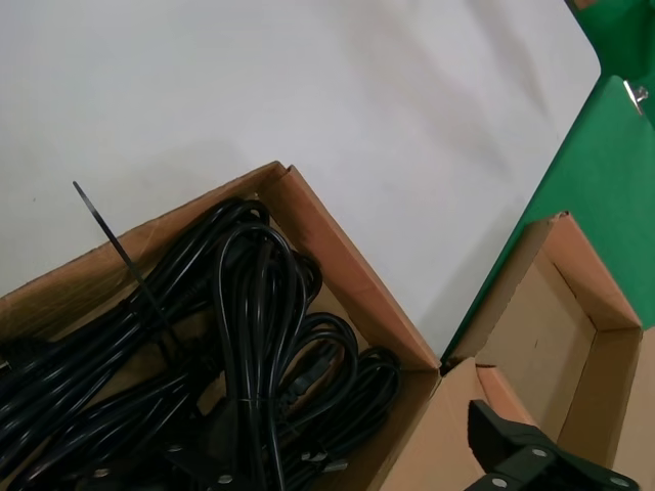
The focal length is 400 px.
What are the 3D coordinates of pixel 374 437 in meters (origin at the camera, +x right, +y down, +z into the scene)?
(0.030, 0.128, 0.270)

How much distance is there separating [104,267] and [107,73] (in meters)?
0.141

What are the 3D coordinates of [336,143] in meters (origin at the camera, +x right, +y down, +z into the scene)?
(0.006, -0.092, 0.354)

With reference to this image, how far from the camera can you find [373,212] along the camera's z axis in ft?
1.179

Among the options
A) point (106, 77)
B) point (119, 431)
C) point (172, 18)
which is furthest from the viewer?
point (172, 18)

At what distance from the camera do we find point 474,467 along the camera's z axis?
0.335m

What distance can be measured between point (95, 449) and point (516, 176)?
1.647ft

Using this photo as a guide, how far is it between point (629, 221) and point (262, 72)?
2.114 ft

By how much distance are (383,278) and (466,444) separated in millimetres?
151

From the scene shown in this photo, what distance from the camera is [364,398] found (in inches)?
10.88

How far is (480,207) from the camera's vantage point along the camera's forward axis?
446 mm

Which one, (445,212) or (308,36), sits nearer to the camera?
(308,36)

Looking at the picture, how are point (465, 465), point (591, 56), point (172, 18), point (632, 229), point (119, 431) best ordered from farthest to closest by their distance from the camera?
point (591, 56) > point (632, 229) > point (465, 465) > point (172, 18) > point (119, 431)

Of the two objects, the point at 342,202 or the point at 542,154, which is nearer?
the point at 342,202

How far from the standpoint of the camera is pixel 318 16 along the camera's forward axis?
0.378 m

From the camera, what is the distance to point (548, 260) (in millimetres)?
499

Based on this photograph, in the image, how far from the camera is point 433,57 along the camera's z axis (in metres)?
0.463

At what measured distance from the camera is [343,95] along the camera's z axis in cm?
37.2

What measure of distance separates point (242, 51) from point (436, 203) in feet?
0.750

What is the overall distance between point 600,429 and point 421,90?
40.4 cm

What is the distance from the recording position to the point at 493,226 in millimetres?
452

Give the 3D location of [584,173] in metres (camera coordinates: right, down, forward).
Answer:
(0.391, -0.115, 0.609)

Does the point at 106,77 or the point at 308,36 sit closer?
the point at 106,77
